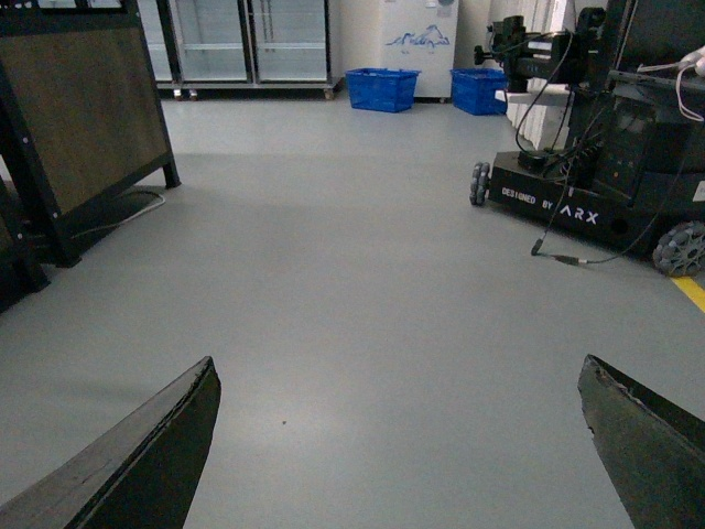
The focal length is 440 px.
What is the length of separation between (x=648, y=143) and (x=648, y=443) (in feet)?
4.29

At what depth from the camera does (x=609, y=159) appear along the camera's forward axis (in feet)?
4.15

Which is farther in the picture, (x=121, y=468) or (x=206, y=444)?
(x=206, y=444)

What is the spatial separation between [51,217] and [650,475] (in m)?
1.48

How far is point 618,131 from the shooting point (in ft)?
3.98

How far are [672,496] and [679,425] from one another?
12 mm

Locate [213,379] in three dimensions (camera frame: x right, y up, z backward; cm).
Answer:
(-3.0, -2.3, -9.3)

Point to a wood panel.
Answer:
(77, 121)

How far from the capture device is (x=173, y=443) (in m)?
0.08

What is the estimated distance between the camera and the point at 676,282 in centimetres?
117.2

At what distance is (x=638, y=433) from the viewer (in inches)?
3.14

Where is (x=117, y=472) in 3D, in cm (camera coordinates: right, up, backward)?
(-3.6, -3.1, -6.6)

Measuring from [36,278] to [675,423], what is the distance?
4.783 feet

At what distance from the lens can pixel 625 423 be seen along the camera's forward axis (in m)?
0.08

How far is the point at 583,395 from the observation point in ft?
0.33

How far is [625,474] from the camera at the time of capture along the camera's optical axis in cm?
8.4
